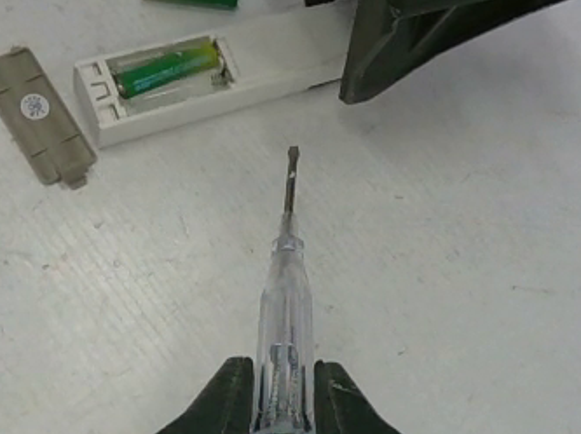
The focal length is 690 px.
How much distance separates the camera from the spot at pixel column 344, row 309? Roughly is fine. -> 0.30 m.
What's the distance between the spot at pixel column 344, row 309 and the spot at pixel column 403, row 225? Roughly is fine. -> 0.05 m.
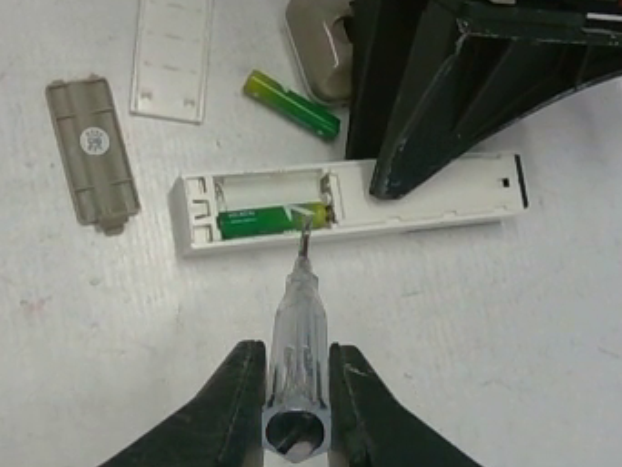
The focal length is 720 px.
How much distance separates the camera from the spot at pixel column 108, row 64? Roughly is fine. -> 0.29 m.
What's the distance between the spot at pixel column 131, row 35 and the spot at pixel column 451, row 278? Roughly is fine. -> 0.17 m.
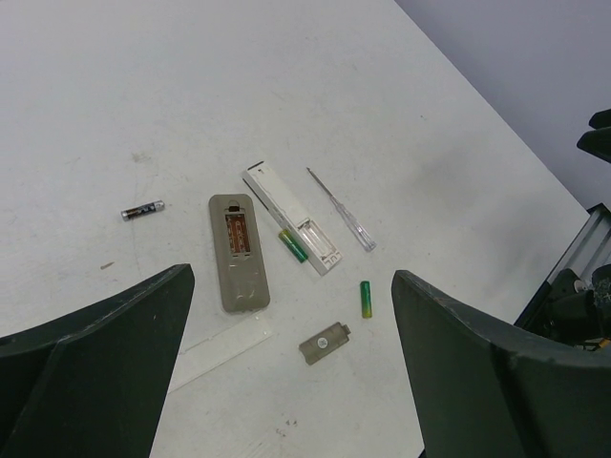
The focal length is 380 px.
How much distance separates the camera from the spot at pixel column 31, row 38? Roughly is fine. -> 0.43 m.
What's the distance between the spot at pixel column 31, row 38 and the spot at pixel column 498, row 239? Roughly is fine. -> 0.67 m.
